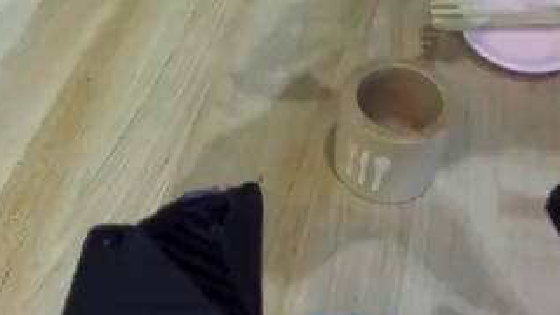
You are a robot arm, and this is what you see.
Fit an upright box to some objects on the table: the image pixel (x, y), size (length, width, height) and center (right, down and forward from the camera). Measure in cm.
- wooden cup: [393, 115], [5.8, 5.5, 5.8], [5.8, -1.1, 34.7] cm

